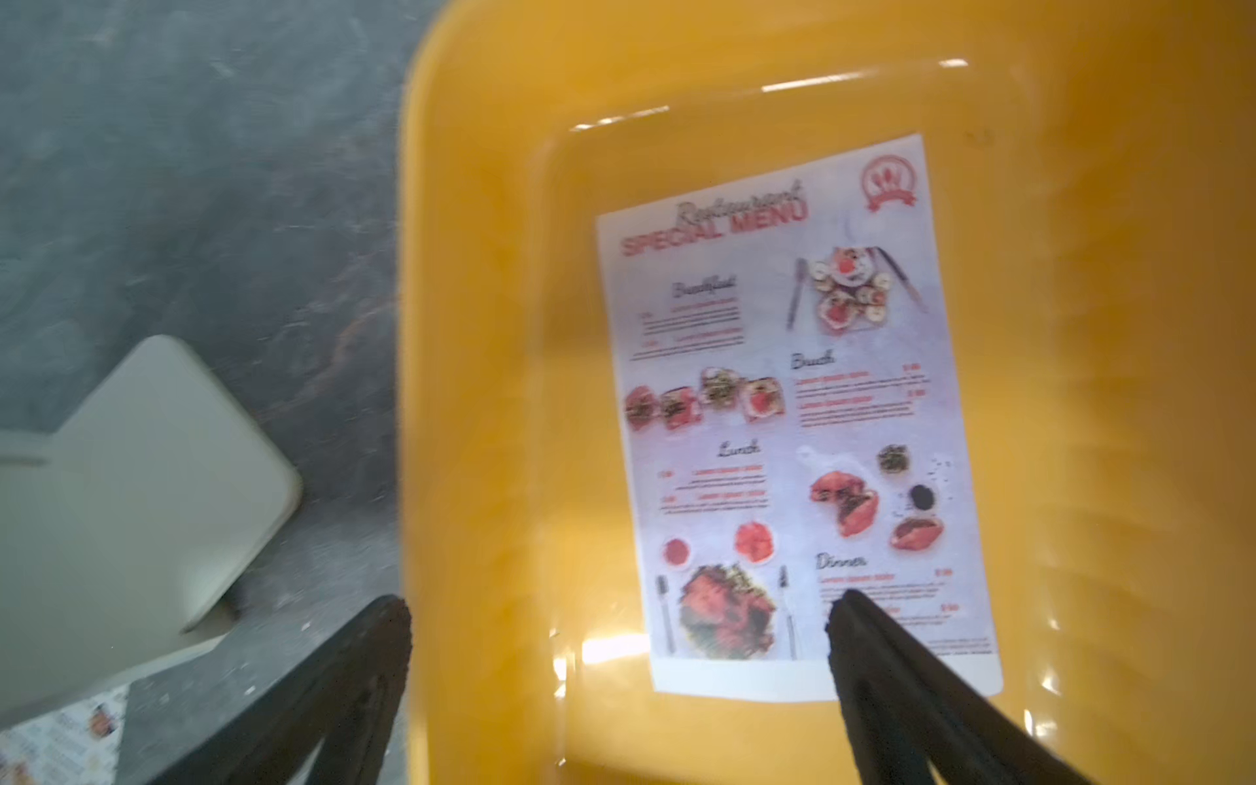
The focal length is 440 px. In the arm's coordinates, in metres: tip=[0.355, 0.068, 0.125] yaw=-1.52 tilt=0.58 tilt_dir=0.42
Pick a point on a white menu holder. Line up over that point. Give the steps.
White menu holder: at (146, 500)
Where the gripper would land: (676, 517)
Error right in the image ~ -0.329 m
Error up in the image ~ -0.008 m (measured parallel to the ground, though from here the point appears above the landing spot)
Image right, in the arm's axes = (cos(yaw), sin(yaw)) = (cos(-1.52), sin(-1.52)) = (0.051, -0.999)
Image up, in the arm's axes = (-sin(yaw), cos(yaw)) = (0.999, 0.051)
Move = error right * image right + error up * image up = -0.329 * (0.051, -0.999) + (-0.008) * (0.999, 0.051) = (-0.025, 0.328) m
Goal = tip + move = (0.355, 0.068) + (-0.025, 0.328) = (0.330, 0.396) m
Distance to move = sqrt((-0.025)**2 + 0.328**2) = 0.329 m
Already lined up (within 0.02 m)? 0.329 >= 0.02, so no
